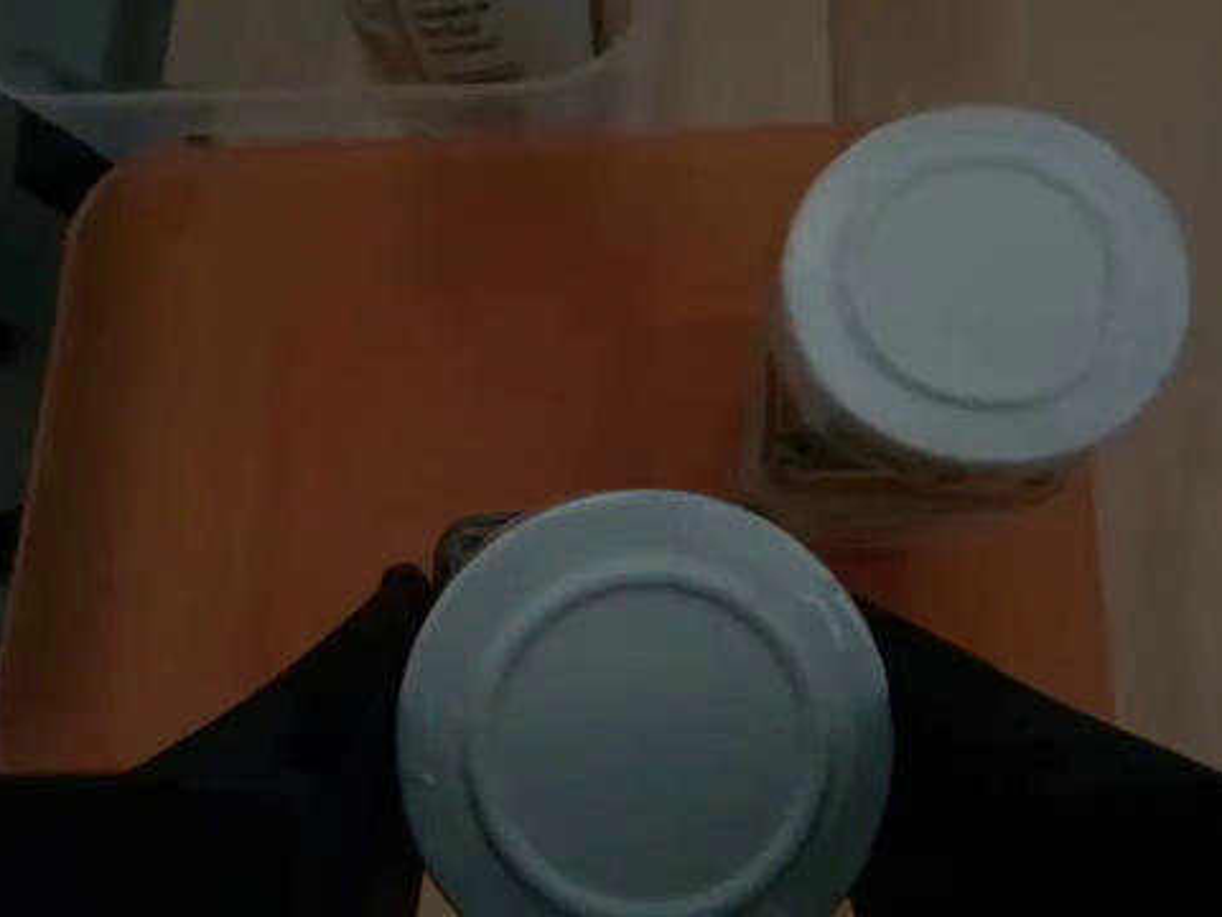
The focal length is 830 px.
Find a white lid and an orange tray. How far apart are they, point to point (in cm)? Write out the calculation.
White lid: pixel (989, 278), depth ~ 9.5 cm
Orange tray: pixel (406, 334), depth ~ 21.9 cm
Difference in the image plane ~ 9.0 cm
Depth difference = 21.9 - 9.5 = 12.4 cm
Distance = sqrt(difference in the image plane**2 + depth difference**2) = sqrt(9.0**2 + 12.4**2) = 15.3 cm
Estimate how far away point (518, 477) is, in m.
0.210
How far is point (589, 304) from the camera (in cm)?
21.5
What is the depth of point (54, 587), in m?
0.203
